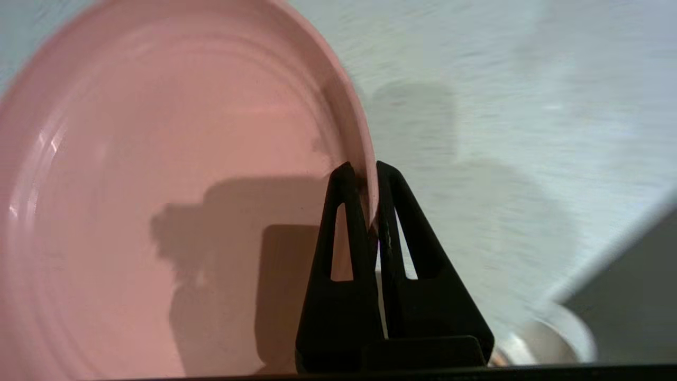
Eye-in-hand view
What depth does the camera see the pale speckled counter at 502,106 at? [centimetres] 19.4 centimetres, roughly.
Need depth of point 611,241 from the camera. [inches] I'd estimate 7.1 inches.
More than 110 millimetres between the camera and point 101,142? yes
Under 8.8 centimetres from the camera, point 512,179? no
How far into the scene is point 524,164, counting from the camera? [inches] It's about 7.4 inches away.
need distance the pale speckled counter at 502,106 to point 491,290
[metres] Around 0.102 metres.
